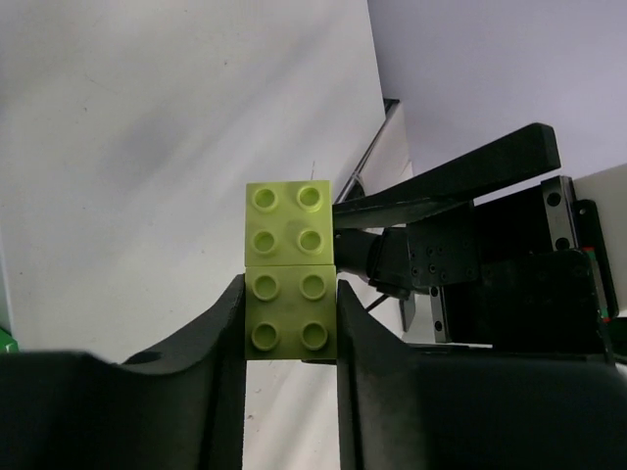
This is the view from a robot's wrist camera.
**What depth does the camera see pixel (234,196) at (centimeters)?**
36.4

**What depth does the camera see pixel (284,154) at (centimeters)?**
41.9

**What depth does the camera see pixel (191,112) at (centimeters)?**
30.2

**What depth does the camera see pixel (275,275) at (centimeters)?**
13.0

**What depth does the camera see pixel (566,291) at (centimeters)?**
15.3

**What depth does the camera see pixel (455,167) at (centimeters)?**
17.6

